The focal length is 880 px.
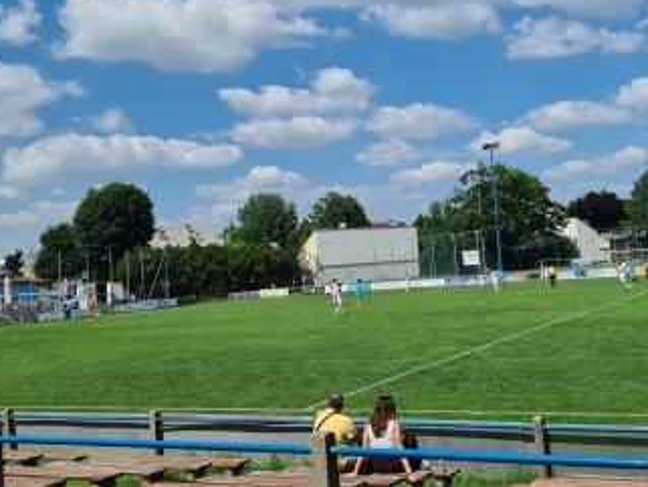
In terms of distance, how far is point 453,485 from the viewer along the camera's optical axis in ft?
33.0

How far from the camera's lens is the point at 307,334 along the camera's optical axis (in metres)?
31.3

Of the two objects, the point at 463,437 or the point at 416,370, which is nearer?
the point at 463,437

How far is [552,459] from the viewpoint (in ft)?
16.8

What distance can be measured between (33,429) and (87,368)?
12661mm

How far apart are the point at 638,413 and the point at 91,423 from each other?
8097mm

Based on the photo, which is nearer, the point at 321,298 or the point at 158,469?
the point at 158,469

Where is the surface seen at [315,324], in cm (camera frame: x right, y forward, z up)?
(-31, 3621, -329)

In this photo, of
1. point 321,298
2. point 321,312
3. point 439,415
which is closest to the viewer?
point 439,415

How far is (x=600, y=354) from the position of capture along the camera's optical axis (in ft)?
66.9

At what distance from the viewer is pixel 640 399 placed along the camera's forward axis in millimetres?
14710

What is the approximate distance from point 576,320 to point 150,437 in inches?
818

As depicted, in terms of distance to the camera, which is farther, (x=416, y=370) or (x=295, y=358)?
(x=295, y=358)

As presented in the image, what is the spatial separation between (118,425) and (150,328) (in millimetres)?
30250

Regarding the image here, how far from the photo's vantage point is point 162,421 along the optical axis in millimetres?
11686

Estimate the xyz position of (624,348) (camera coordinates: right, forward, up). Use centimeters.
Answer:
(727, 2121, -253)

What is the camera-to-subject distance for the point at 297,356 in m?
24.3

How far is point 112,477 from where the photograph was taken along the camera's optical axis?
8.73 meters

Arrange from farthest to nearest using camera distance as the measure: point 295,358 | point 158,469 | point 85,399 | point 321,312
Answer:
point 321,312 → point 295,358 → point 85,399 → point 158,469

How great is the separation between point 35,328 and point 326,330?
24.9 meters

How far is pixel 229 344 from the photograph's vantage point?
96.3 ft

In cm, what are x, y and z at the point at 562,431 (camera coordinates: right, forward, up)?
(245, 911, -193)

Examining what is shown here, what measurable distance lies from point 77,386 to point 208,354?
575 cm
